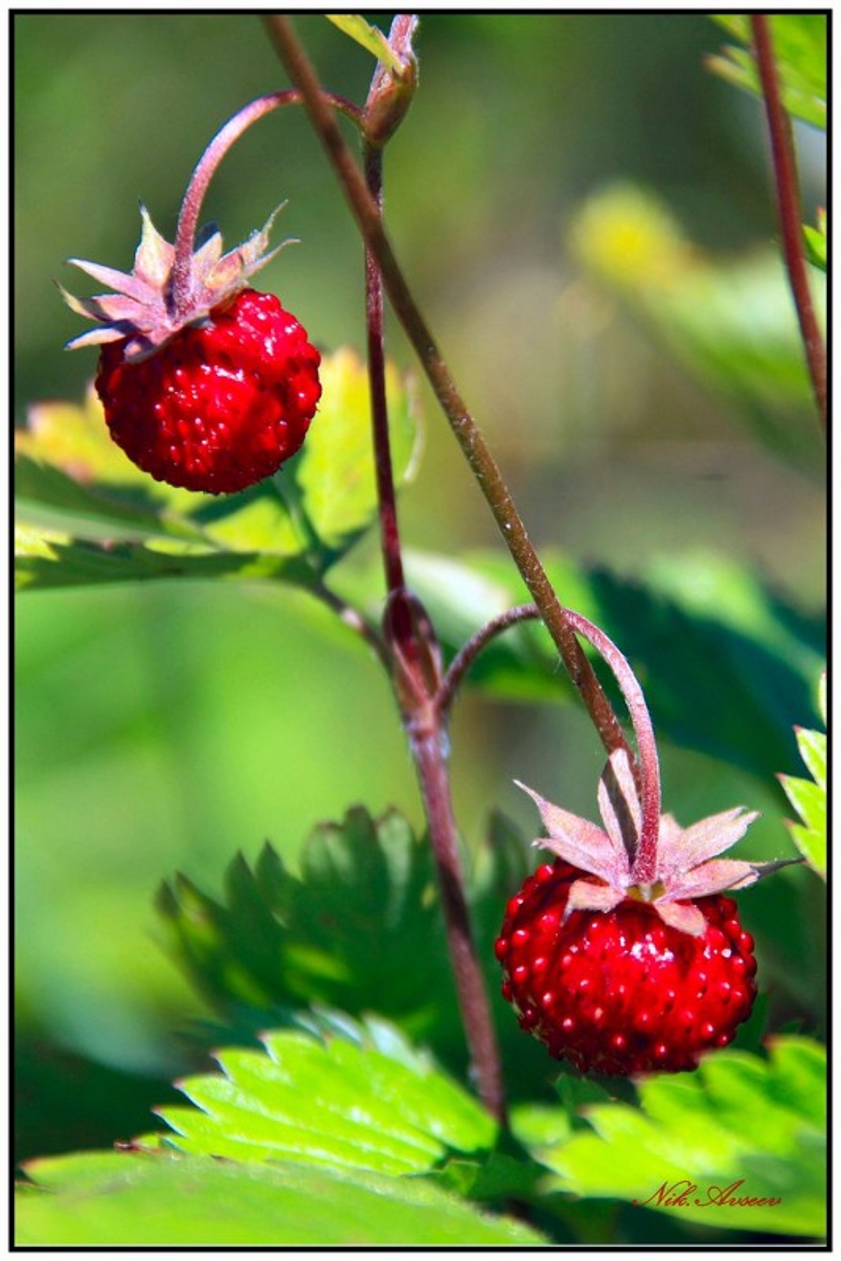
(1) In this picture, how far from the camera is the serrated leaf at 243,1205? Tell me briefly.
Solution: I'd estimate 3.6 inches.
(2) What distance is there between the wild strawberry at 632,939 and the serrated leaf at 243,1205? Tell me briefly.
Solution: About 0.9 inches, straight-line.
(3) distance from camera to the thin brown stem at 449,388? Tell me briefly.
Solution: Somewhere near 3.7 inches.
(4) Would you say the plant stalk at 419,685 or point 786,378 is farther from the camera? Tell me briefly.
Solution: Point 786,378 is further.
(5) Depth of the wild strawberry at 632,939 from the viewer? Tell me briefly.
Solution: It's about 4.0 inches away.
